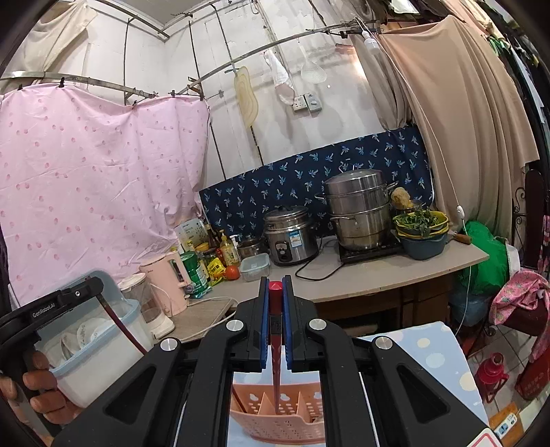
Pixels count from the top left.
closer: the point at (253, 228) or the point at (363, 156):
point at (363, 156)
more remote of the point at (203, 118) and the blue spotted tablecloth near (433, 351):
point at (203, 118)
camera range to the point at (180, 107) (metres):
1.091
